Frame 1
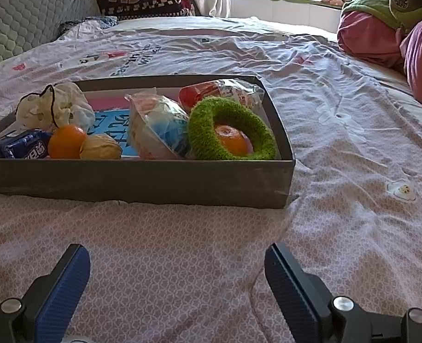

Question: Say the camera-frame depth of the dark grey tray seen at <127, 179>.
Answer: 18.9 centimeters.

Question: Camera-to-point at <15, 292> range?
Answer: 12.2 centimeters.

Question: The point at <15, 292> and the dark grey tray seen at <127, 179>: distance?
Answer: 10.6 centimeters.

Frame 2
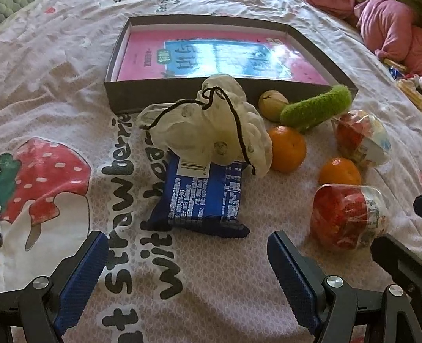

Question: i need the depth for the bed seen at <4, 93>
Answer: 21.1 centimeters.

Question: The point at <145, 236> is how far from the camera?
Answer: 14.8 centimeters.

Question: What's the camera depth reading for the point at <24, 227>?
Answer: 13.1 centimeters.

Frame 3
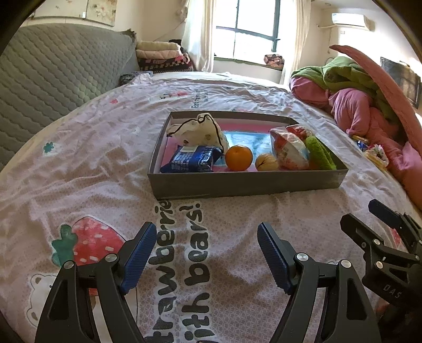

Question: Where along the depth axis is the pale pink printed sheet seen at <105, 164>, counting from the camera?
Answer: 22.1 centimeters.

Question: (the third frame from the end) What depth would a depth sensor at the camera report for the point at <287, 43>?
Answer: 75.8 centimeters.

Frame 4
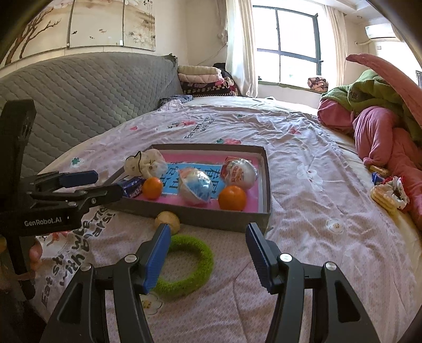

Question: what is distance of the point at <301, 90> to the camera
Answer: 210.8 centimeters.

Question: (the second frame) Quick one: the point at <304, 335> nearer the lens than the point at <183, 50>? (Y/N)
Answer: Y.

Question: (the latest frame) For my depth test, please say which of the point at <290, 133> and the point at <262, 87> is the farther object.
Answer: The point at <262, 87>.

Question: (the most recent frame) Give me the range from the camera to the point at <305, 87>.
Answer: 203.6 centimeters.

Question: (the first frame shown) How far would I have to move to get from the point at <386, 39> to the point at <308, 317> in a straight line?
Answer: 91.5 centimeters.

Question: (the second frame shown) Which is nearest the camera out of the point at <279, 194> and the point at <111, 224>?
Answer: The point at <111, 224>.

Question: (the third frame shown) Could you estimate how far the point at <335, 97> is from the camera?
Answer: 56.2 centimeters.

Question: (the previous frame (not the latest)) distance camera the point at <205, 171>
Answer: 19.1 centimeters.

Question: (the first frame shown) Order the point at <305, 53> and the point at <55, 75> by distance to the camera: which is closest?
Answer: The point at <55, 75>.

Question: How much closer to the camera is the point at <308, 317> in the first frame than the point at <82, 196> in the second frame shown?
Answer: 7.7 centimeters.

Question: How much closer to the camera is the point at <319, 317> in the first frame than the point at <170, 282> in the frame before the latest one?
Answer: 4.3 centimeters.

